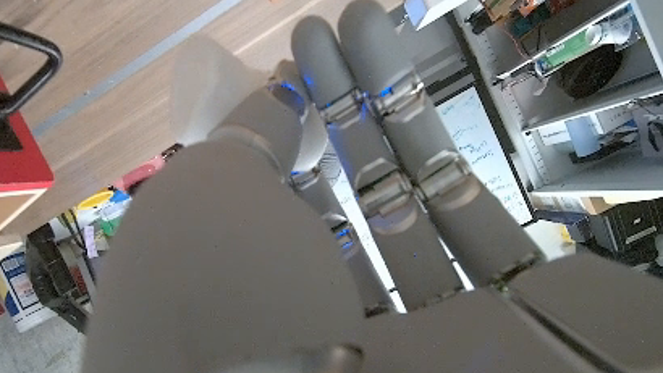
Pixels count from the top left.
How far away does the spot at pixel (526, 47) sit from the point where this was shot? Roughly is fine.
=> 2.16 meters
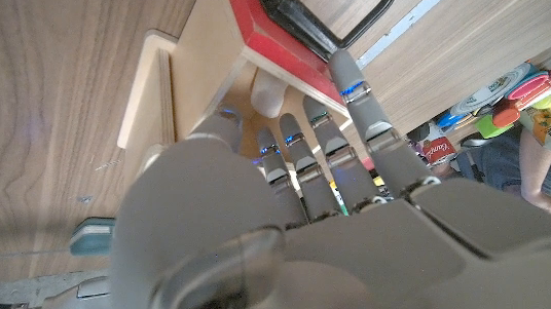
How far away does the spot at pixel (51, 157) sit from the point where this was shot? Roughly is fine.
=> 0.26 meters
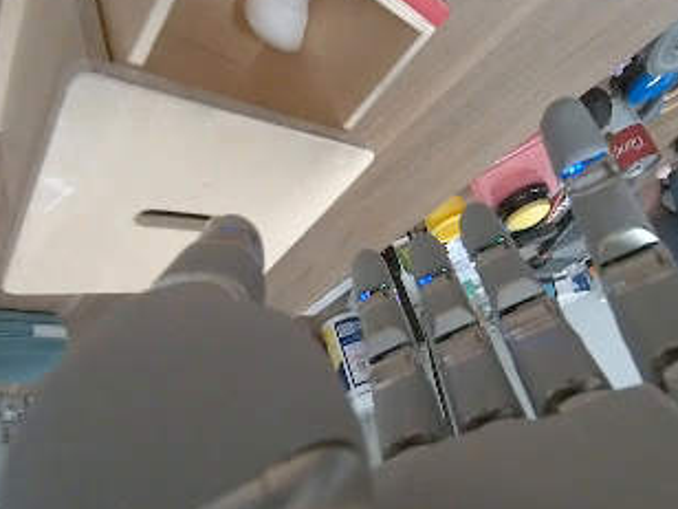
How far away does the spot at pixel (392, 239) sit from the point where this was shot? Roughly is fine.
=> 0.66 meters
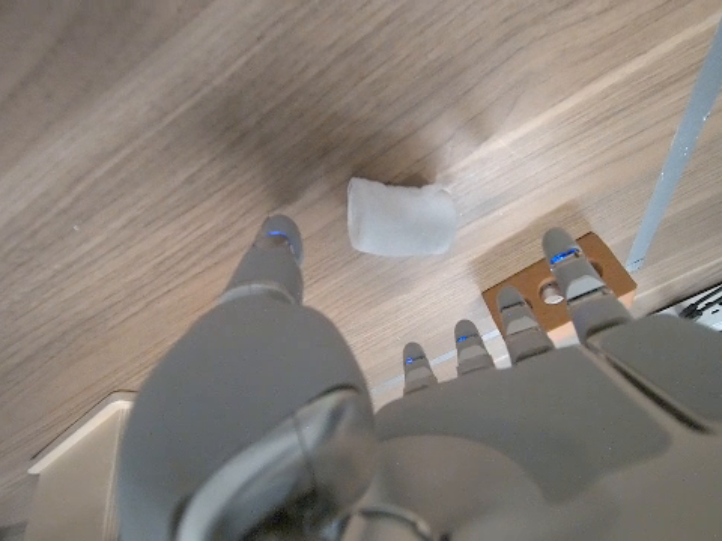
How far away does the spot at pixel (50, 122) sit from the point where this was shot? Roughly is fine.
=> 0.12 meters
